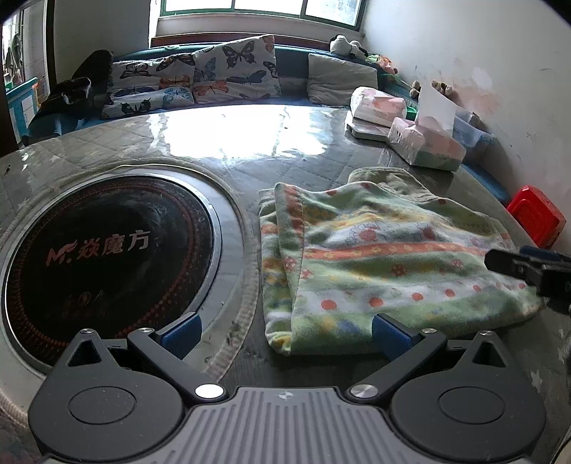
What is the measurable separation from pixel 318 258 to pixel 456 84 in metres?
2.150

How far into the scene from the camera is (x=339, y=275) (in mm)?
192

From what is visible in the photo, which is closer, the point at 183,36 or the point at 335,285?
the point at 335,285

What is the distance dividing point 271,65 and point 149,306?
1905 mm

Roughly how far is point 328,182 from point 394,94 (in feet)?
7.061

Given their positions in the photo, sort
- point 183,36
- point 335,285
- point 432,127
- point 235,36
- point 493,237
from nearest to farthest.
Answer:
point 335,285 < point 493,237 < point 432,127 < point 183,36 < point 235,36

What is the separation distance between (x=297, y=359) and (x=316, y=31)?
3023 mm

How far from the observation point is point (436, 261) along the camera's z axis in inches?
8.33

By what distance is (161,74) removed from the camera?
129.1 centimetres

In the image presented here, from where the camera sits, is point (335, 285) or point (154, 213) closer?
point (335, 285)

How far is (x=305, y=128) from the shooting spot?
0.410 metres

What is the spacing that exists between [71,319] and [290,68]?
6.827 ft

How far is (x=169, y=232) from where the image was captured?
0.689ft

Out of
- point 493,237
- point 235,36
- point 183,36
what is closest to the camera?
point 493,237

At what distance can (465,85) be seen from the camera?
133.3cm

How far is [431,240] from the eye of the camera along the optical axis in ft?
0.749

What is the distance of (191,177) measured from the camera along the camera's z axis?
27.1cm

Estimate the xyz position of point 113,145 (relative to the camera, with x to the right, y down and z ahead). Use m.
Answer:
(-0.261, -0.155, 0.309)

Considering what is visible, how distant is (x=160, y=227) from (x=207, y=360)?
0.127m

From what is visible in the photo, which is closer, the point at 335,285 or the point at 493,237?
the point at 335,285

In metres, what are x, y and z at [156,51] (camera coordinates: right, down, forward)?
(-0.908, -1.368, 1.271)

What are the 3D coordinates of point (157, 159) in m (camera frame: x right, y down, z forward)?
(-0.163, -0.112, 0.287)

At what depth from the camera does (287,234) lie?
0.698 feet
